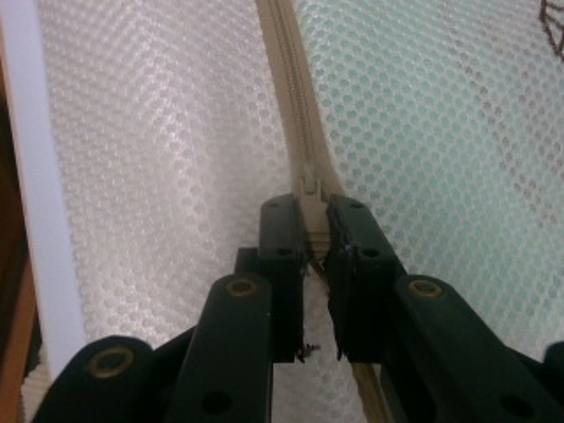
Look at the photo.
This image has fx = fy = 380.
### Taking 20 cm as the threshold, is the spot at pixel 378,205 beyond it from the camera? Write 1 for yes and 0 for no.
0

